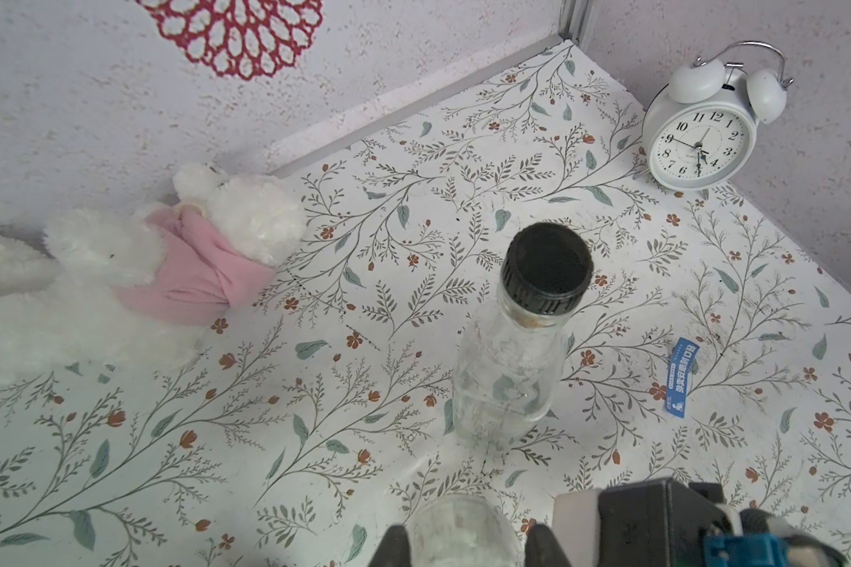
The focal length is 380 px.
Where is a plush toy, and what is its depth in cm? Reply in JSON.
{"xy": [132, 291], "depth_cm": 29.3}
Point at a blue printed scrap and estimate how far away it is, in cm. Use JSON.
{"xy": [684, 355], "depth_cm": 38.4}
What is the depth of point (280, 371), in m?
0.369
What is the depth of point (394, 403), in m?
0.360
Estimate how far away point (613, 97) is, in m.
0.512
